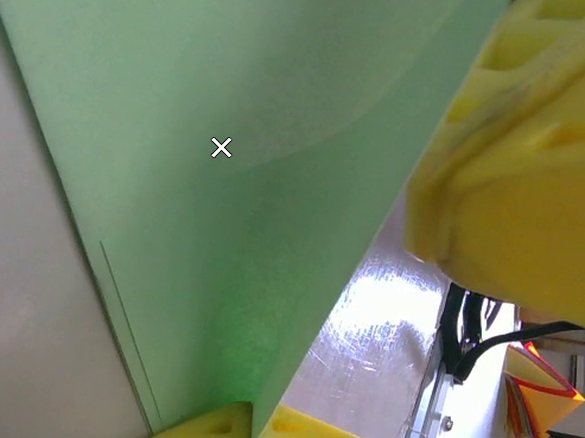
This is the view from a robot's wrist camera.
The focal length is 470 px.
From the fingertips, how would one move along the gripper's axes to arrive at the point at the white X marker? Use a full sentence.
Reaching the point at the white X marker means the fingers travel 0.6 centimetres left, 5.4 centimetres up and 0.9 centimetres forward.

